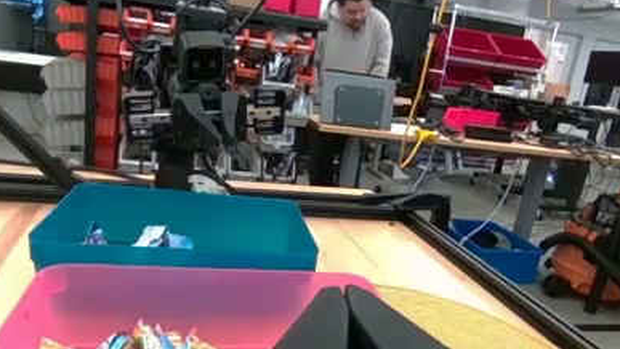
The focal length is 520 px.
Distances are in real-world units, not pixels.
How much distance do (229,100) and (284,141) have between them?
1.559 meters

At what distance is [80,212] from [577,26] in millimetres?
5295

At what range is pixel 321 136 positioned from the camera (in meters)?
2.273

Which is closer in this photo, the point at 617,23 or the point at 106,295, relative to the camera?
the point at 106,295

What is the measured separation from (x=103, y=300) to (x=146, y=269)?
0.037m

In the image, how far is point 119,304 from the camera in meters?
0.358

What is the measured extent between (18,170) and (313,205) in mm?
412

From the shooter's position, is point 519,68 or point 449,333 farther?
point 519,68

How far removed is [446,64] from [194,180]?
135.26 inches

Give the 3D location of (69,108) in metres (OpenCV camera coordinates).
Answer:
(-1.085, -0.297, 2.321)

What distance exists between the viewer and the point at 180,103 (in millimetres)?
539

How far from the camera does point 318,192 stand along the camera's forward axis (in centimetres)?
82.3

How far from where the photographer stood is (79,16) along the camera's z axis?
2136mm

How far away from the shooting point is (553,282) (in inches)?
101.11

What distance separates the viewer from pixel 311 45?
6.857ft

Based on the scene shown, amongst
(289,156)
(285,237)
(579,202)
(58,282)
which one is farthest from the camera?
(579,202)

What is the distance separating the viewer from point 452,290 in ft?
1.837

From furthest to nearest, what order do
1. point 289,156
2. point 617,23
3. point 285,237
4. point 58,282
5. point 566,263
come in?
point 617,23 > point 566,263 > point 289,156 > point 285,237 > point 58,282

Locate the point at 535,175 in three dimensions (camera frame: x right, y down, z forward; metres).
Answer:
(1.234, 0.010, 2.873)

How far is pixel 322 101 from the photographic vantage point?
218.1 cm

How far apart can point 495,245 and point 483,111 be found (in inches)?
27.81

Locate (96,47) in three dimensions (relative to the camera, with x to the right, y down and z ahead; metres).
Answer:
(-0.860, -0.509, 2.096)

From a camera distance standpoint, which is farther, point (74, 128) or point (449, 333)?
point (74, 128)
